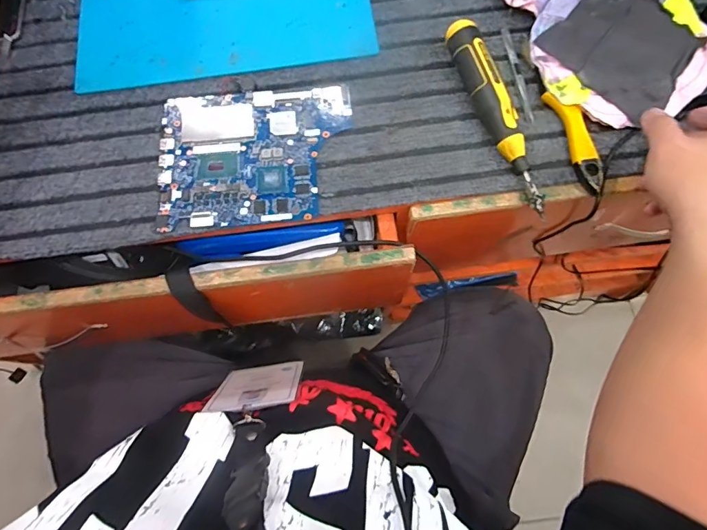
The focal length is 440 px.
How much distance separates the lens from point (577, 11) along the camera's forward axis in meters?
0.47

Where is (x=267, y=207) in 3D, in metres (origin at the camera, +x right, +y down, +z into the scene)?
(-0.087, -0.058, 0.447)

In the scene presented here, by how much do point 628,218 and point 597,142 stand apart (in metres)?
0.14

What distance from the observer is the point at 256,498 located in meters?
0.31

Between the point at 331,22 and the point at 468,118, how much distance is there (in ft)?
0.66

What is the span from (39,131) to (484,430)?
61.2 cm

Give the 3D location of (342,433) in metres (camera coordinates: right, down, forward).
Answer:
(-0.010, 0.149, 0.392)

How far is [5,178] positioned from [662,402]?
0.65 m

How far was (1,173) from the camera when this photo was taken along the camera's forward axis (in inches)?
18.78

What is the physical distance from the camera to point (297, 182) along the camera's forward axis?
1.493 ft

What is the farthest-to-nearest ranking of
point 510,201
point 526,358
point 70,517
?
point 526,358 > point 510,201 > point 70,517

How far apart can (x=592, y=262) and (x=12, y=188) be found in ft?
2.89

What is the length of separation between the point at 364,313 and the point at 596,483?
63.3 centimetres

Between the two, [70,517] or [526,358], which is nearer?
[70,517]

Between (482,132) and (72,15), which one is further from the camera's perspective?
(72,15)

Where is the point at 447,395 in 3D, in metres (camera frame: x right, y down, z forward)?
(0.113, 0.156, 0.532)

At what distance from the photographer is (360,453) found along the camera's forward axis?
1.206 ft

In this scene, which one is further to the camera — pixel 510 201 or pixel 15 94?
pixel 15 94

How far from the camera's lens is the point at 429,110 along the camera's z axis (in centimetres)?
47.8

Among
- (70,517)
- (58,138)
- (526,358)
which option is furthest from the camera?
(526,358)

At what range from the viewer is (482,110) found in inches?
17.96

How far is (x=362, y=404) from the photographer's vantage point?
0.47 metres

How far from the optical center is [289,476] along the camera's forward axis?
36.1 centimetres
